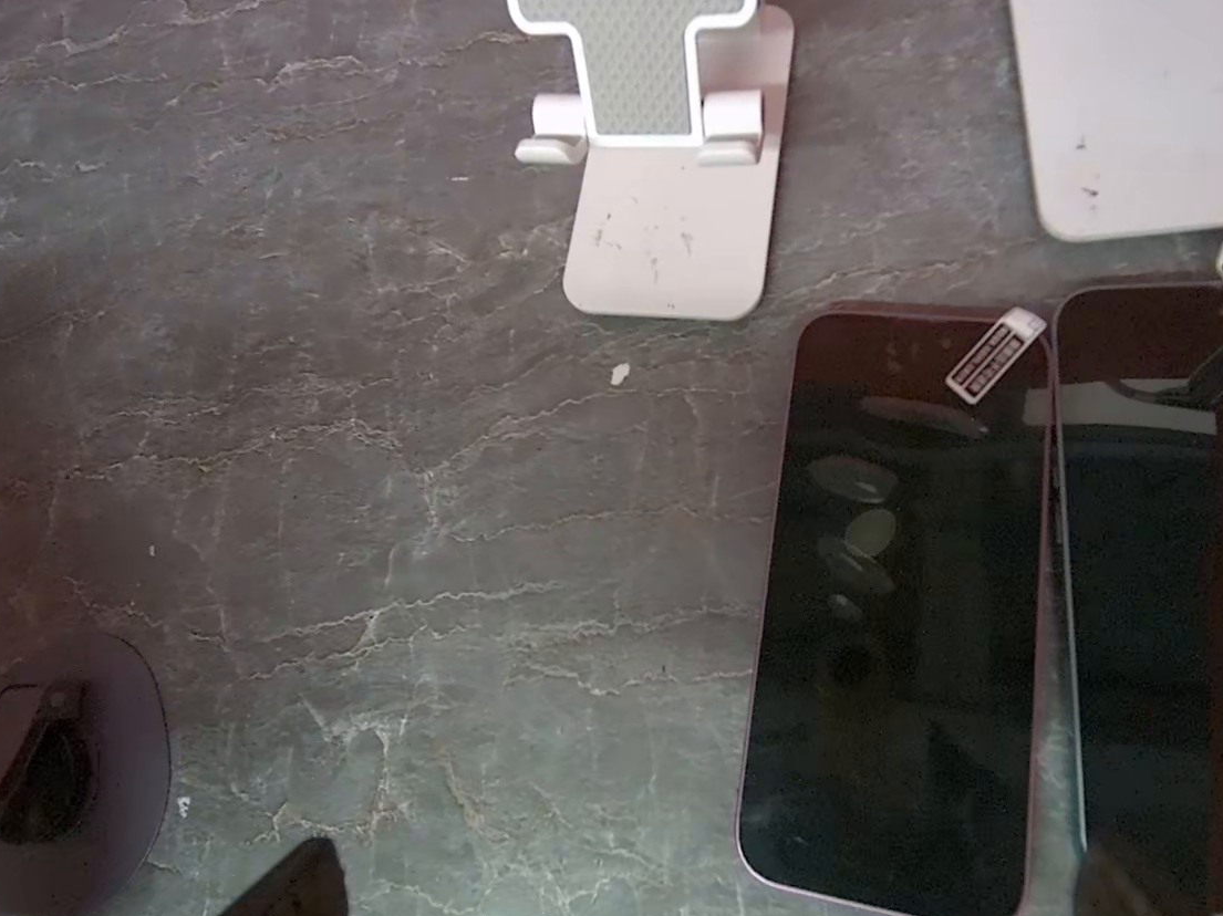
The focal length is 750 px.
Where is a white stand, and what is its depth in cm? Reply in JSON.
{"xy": [1157, 143], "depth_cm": 21.8}
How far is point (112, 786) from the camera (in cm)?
23.4
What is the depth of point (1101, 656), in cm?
18.6
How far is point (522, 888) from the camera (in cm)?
20.3
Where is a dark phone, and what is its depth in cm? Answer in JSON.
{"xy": [891, 729], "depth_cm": 19.0}
